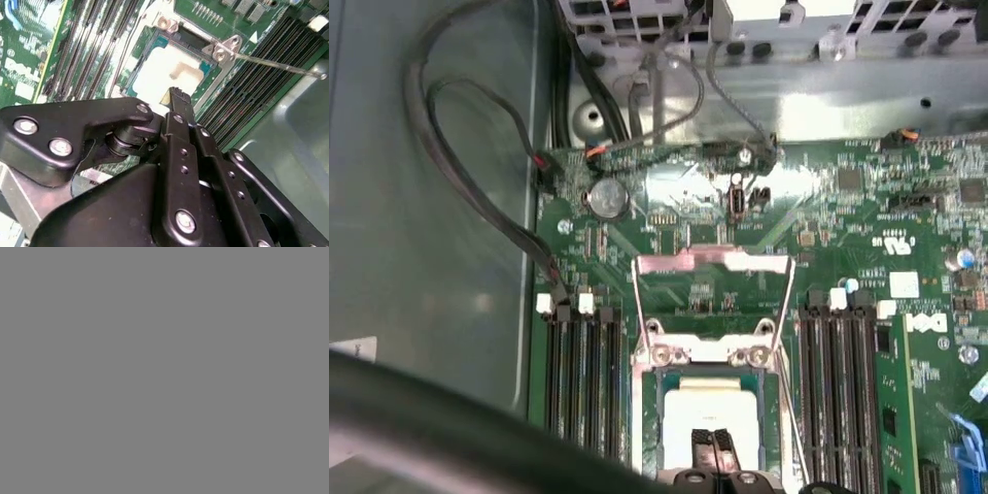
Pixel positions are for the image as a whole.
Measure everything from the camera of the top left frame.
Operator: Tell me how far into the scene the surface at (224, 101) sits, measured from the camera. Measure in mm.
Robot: 201 mm.
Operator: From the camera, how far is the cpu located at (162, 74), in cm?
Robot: 17.8 cm.
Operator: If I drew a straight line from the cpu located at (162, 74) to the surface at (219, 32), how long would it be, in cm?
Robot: 4.9 cm.
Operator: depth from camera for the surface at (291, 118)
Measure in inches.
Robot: 7.5 in.
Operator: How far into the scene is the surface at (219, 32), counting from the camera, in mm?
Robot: 169 mm.
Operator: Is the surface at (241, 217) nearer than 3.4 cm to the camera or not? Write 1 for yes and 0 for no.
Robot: 0
